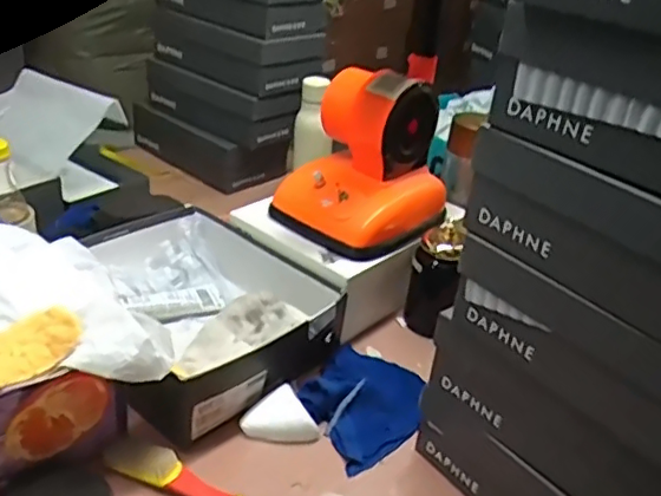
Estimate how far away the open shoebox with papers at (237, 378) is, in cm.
87.2
